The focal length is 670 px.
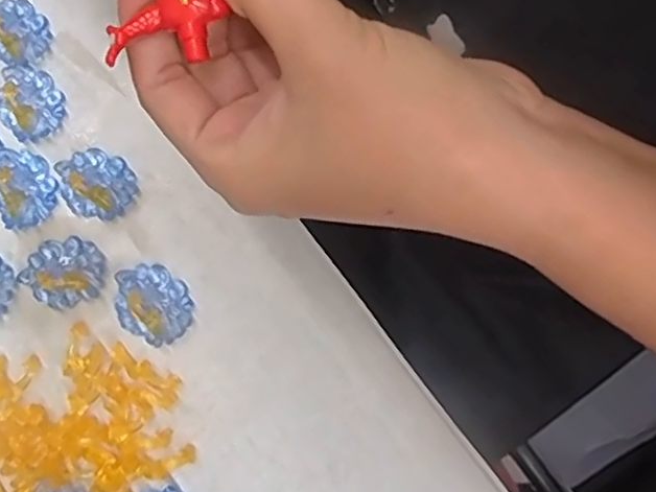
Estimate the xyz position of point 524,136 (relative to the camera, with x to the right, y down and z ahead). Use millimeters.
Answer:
(44, -25, 158)

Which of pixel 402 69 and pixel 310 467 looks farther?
pixel 310 467

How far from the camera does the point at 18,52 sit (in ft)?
0.954

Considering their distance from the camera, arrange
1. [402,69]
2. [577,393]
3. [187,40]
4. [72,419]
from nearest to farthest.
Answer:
[402,69]
[187,40]
[72,419]
[577,393]

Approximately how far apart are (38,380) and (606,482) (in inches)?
35.39

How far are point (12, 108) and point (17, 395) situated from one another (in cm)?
13.1

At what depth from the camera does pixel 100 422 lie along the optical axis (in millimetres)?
292

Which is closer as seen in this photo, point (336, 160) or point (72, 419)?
point (336, 160)

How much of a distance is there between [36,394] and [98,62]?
0.511 feet

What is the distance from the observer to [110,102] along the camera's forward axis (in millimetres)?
299

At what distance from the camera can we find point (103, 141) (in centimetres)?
29.8

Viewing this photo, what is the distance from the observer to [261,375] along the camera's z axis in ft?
0.986

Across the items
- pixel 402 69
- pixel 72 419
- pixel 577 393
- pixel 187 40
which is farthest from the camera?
pixel 577 393

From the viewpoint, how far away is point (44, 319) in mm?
291

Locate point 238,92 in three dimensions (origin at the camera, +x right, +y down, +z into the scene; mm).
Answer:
(-26, -46, 193)

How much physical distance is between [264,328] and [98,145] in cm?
11.4

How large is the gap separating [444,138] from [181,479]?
20.5cm

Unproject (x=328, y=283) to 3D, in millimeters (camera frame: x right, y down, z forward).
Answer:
(-1, 16, 308)

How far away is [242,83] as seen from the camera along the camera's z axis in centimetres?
19.4

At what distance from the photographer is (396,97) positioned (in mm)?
152

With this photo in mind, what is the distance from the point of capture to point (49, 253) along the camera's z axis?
0.292 metres

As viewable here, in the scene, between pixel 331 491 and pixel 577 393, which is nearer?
pixel 331 491

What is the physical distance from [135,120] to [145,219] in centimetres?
4.8
